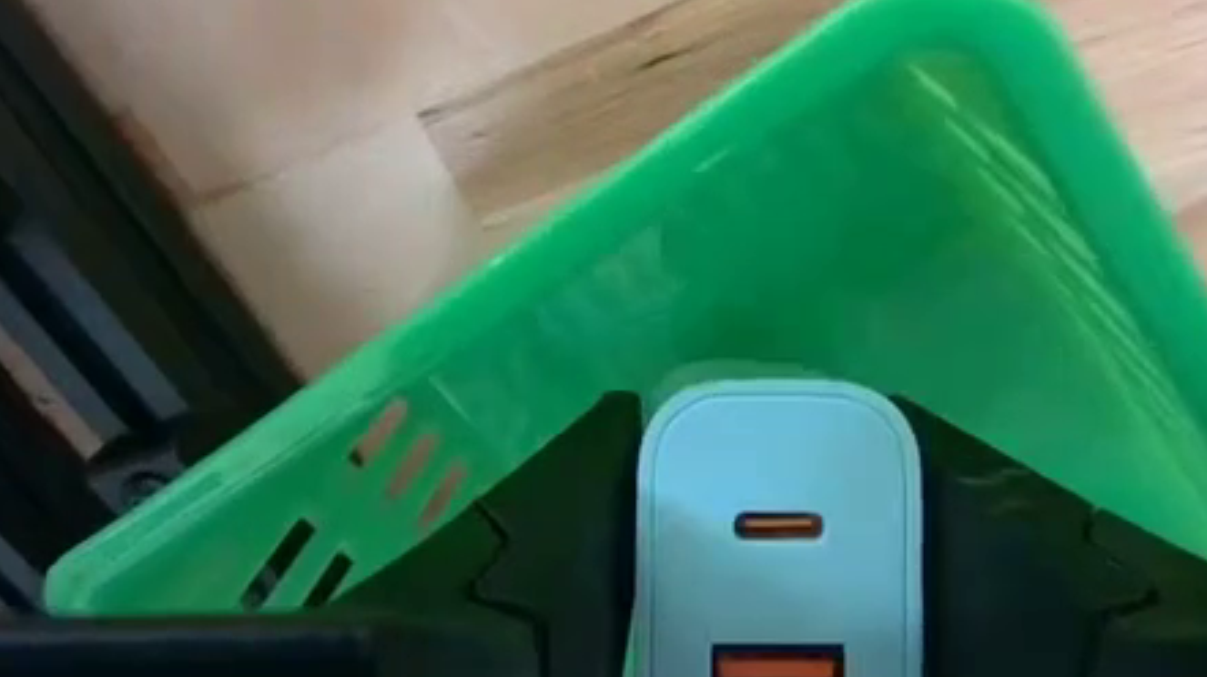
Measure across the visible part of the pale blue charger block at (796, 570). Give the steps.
Real size ≈ 2.6 cm
Edges: (637, 570), (921, 570)
Size in the image = 921 - 637 = 284 px
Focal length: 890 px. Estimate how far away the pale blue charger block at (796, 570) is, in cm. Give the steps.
Depth = focal length · real size / size in the image = 890 · 2.6 / 284 = 8.1 cm
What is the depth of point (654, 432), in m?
0.084
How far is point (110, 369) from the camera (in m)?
0.130
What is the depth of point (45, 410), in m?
0.160
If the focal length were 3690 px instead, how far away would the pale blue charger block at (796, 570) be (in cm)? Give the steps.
Depth = focal length · real size / size in the image = 3690 · 2.6 / 284 = 33.8 cm
